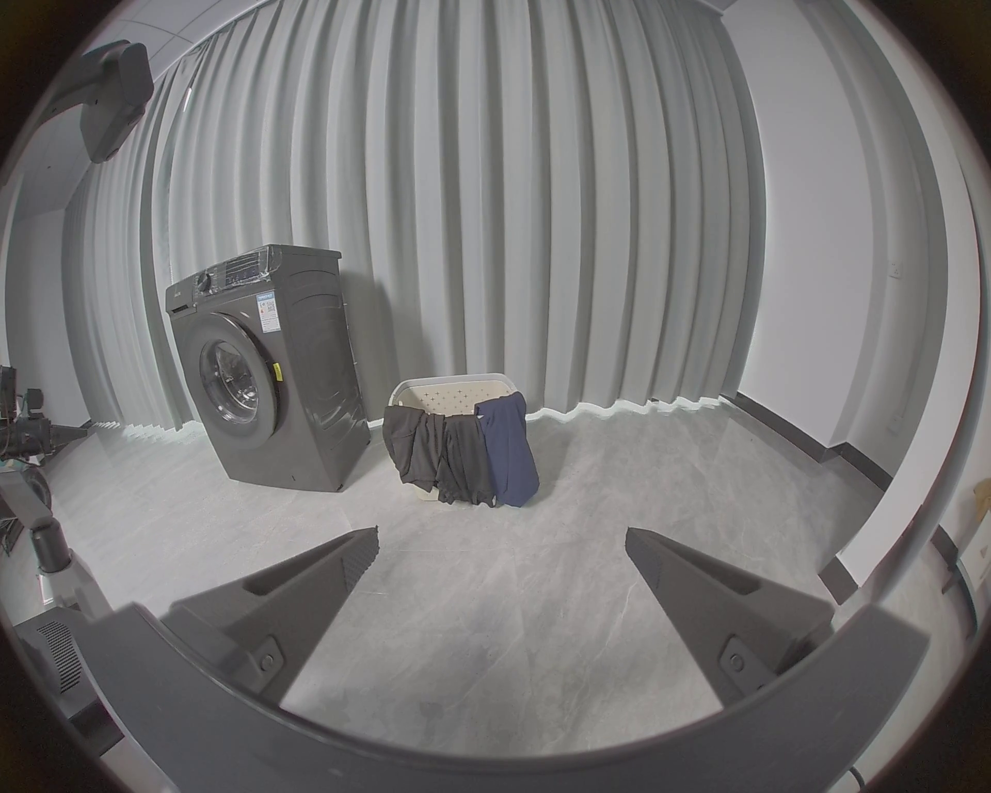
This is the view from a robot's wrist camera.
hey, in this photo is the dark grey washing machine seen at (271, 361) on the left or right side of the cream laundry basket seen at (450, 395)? Left
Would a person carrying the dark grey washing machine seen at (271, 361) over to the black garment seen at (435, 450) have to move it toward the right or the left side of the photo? Right
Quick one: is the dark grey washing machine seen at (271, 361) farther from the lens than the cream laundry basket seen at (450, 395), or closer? Closer
